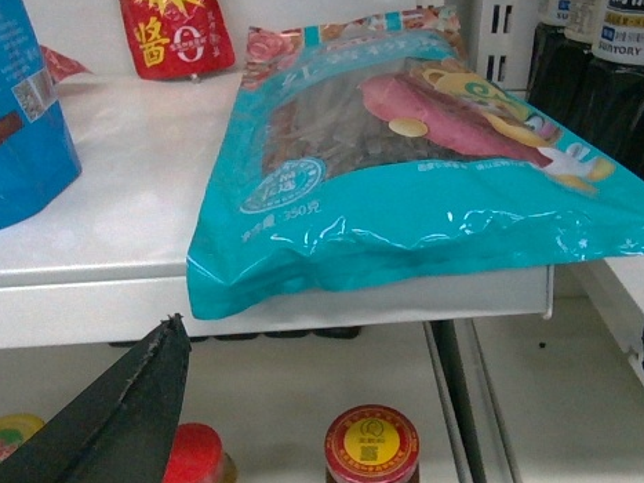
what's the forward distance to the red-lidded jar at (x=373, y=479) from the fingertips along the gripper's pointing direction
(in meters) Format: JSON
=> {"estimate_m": 0.157}
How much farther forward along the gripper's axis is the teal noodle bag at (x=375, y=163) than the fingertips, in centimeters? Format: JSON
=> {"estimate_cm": 15.8}
